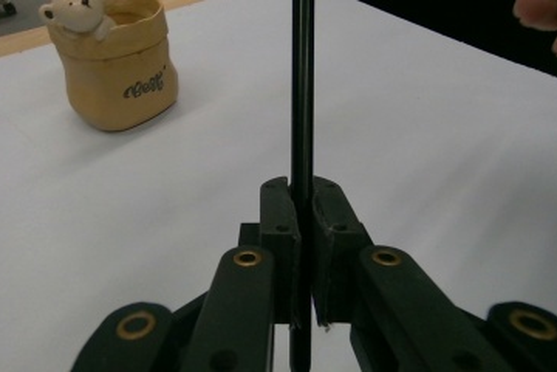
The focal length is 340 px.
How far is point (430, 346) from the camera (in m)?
0.05
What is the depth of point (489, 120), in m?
0.30
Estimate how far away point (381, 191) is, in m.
0.24
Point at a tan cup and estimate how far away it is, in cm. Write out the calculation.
Pixel: (119, 72)
Endpoints: (66, 79), (168, 49)
Size in the image = sqrt((168 - 66)^2 + (79 - 49)^2) = 106 px
Real size: about 7.6 cm
Distance = focal length * real size / size in the image = 340 * 7.6 / 106 = 24.4 cm
